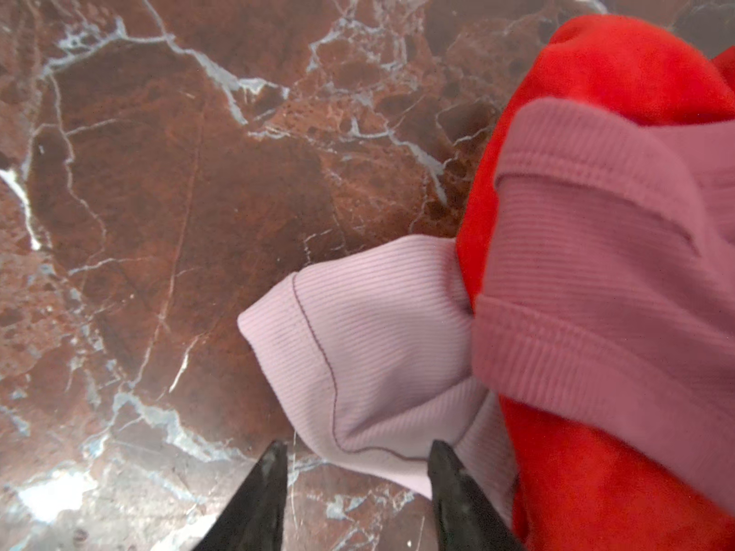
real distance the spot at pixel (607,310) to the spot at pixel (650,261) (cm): 1.5
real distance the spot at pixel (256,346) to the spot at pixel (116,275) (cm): 5.4
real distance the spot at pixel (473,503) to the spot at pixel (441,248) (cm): 6.9
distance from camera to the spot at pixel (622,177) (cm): 7.6
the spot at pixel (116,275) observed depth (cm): 10.5
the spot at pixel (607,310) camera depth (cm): 7.7
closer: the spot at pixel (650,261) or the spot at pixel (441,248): spot at pixel (650,261)
